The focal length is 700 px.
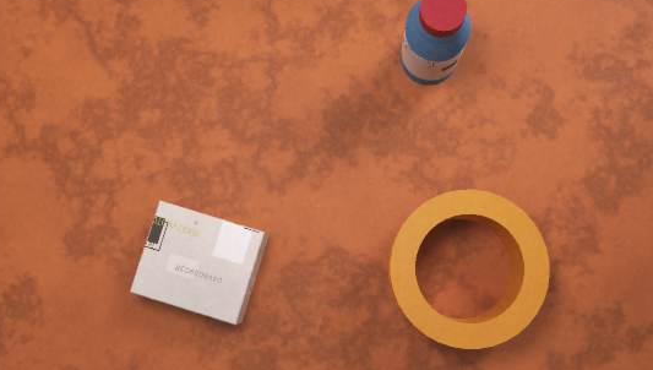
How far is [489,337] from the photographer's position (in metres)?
0.477

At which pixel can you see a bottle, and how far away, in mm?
(435,36), 459 mm

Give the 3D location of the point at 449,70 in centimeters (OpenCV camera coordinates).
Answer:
(9.1, -8.5, 52.1)

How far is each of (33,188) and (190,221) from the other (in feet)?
0.449

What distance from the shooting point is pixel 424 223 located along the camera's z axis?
1.605 ft

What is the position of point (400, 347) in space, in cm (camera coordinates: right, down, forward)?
(5.6, 12.3, 52.7)

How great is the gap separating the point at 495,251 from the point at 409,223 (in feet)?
0.281

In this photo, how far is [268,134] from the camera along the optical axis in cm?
55.2

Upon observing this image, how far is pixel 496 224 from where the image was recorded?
19.62 inches

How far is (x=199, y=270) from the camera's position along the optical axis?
51.5 centimetres

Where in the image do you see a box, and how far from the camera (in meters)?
(200, 262), 0.515 meters

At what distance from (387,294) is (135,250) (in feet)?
0.649

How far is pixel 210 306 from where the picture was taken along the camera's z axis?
20.11 inches

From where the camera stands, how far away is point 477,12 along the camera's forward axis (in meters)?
0.555

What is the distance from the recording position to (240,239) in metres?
0.516
